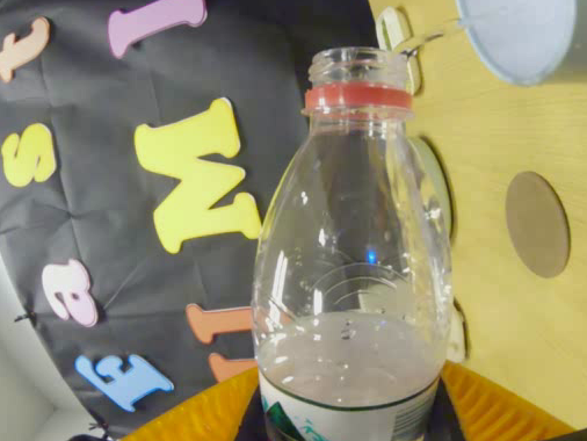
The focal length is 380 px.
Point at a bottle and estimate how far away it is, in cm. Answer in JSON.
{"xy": [349, 306], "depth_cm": 9.1}
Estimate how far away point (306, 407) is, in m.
0.092
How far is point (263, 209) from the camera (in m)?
0.838
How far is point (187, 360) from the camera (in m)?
0.958
